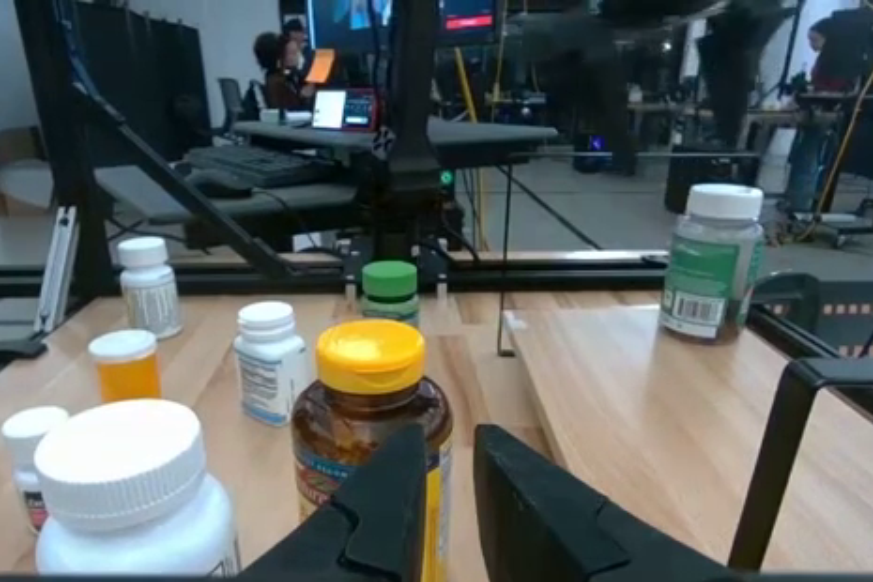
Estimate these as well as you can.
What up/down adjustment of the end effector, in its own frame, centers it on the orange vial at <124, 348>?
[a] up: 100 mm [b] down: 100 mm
b

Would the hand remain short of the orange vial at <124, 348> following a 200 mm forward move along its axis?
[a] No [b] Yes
b

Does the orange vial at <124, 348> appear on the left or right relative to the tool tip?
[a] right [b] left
b

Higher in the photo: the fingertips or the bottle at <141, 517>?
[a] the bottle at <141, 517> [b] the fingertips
b

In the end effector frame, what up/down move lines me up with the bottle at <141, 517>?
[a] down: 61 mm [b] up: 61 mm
a

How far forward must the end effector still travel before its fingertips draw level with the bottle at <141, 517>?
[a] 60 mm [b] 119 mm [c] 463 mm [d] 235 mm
a

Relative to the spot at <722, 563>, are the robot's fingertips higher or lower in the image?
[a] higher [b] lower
a

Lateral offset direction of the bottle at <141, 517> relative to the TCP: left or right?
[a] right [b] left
b

